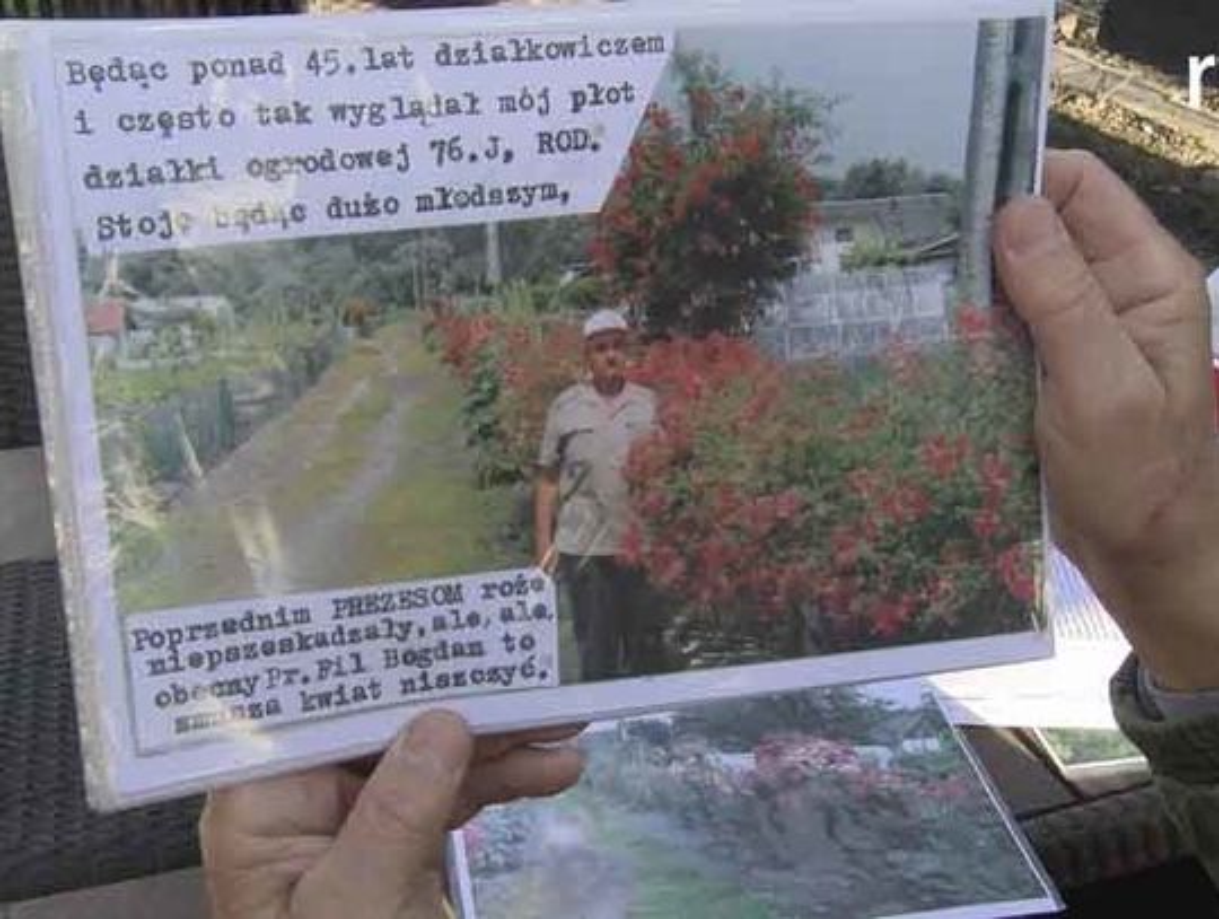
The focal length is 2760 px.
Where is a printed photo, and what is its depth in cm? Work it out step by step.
Pixel: (624, 378)
Endpoints: (109, 473), (1003, 310)
Apparent span = √((1003 − 109)² + (473 − 310)²) = 909 px
Actual span ≈ 26.0 cm
Depth = focal length × actual span / apparent span = 2760 × 26.0 / 909 = 78.9 cm
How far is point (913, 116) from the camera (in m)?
0.794
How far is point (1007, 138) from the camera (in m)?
0.805
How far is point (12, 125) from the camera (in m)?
0.733
